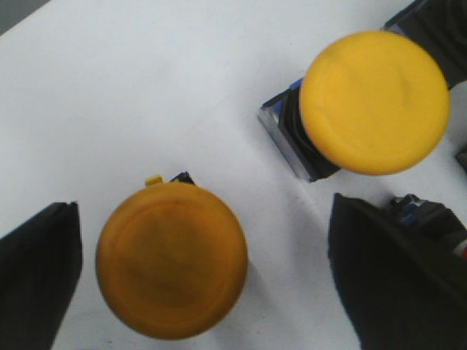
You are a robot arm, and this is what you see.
**Question:** Do you know how wide the yellow button at (374, 93) is? Answer in millimeters.
**Answer:** 38 mm

